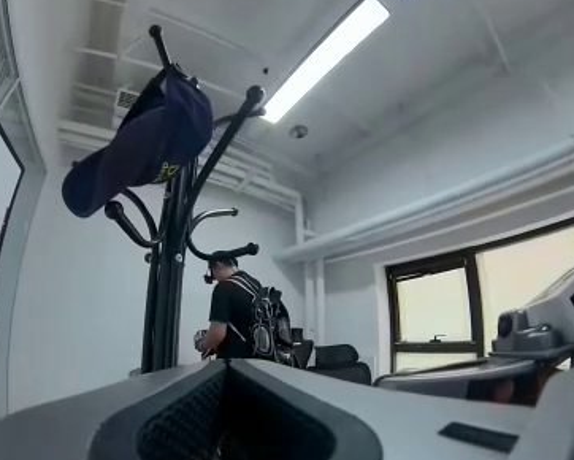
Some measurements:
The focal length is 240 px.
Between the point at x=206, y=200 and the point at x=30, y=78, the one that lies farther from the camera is the point at x=206, y=200.
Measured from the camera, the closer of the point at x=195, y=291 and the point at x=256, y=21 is the point at x=256, y=21.
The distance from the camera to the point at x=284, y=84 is 1.68 m.
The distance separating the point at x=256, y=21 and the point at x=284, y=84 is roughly 0.70 m.
